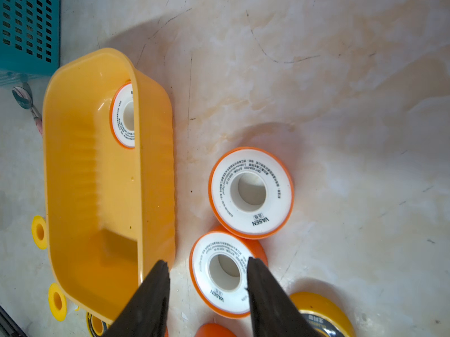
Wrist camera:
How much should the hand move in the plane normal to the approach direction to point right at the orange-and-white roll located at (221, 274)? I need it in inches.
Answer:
0.5 inches to the right, 3.5 inches down
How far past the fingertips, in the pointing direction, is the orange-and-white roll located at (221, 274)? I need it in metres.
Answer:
approx. 0.059 metres
